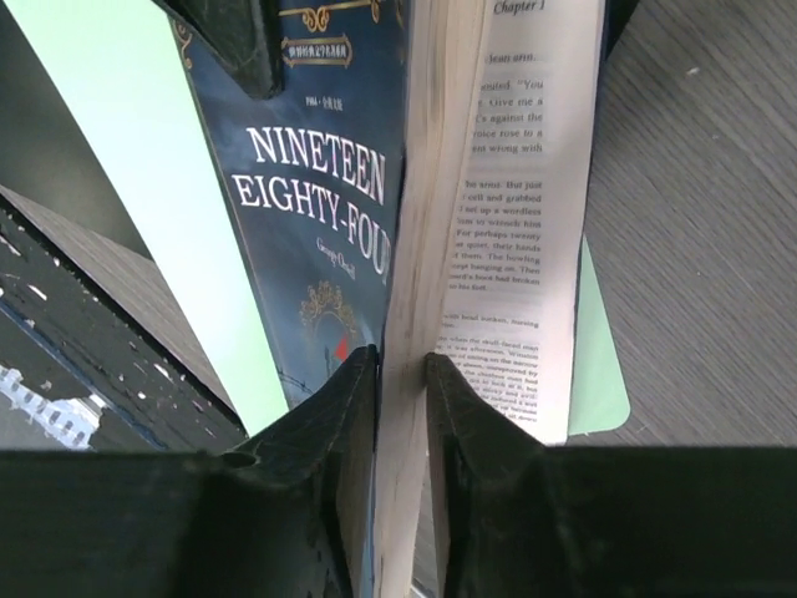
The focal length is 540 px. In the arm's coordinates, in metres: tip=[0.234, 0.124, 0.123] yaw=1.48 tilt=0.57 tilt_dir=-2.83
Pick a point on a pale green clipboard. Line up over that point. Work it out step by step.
Pale green clipboard: pixel (103, 42)
Where the gripper would land: (462, 254)
Gap right in the image ≈ -0.169 m
Gap up in the image ≈ 0.092 m
Image right, in the arm's axes = (cos(yaw), sin(yaw)) = (cos(1.48), sin(1.48)) = (0.091, 0.996)
Image up, in the arm's axes = (-sin(yaw), cos(yaw)) = (-0.996, 0.091)
Move = gap right * image right + gap up * image up = -0.169 * (0.091, 0.996) + 0.092 * (-0.996, 0.091) = (-0.107, -0.160) m
New position = tip + move = (0.234, 0.124) + (-0.107, -0.160) = (0.127, -0.036) m
Length of the move = sqrt((-0.107)^2 + (-0.160)^2) = 0.192 m
Lined up already (within 0.02 m)? 0.192 >= 0.02, so no
